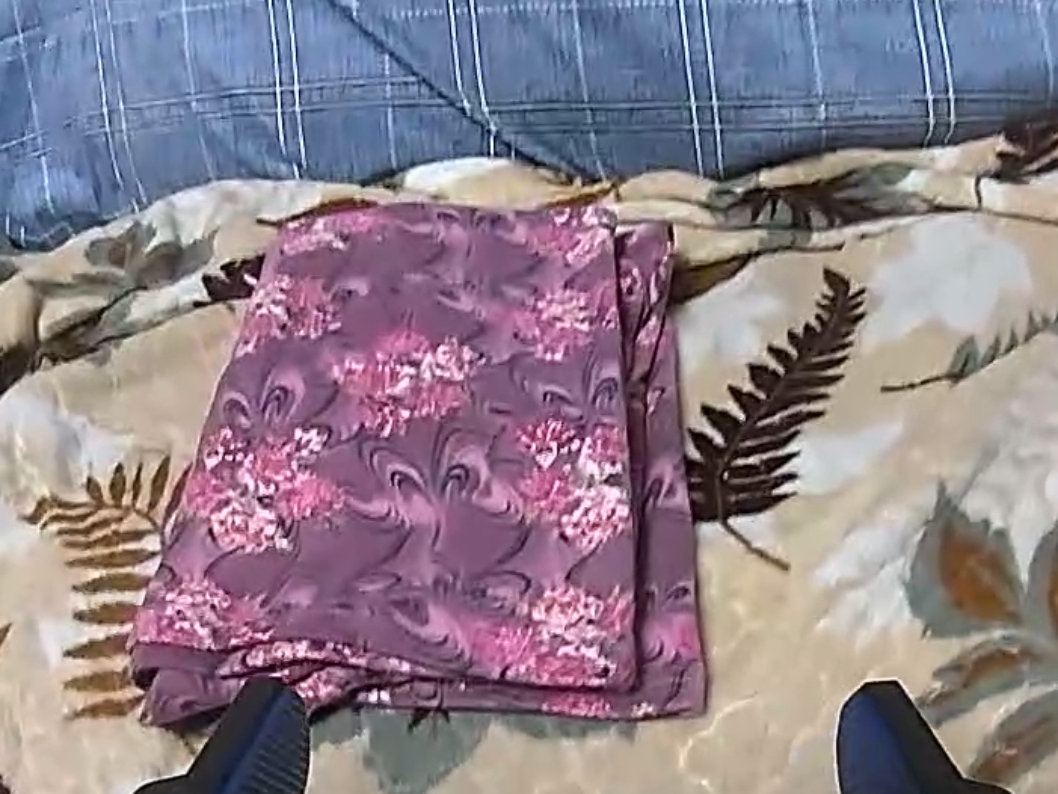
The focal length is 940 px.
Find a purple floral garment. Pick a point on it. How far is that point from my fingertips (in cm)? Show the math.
Where the fingertips would meet: pixel (570, 705), depth: about 12.9 cm
Purple floral garment: pixel (433, 497), depth: about 38.2 cm
Forward = object depth - fingertip depth = 38.2 - 12.9 = 25.3 cm
Right of the fingertips: about -5.4 cm
Down from the fingertips: about -1.6 cm
Straight-line distance = sqrt(forward^2 + right^2 + down^2) = sqrt(25.3^2 + (-5.4)^2 + (-1.6)^2) = 25.9 cm
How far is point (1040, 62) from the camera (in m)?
0.52
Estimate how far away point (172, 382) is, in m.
0.51
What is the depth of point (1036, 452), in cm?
39.1
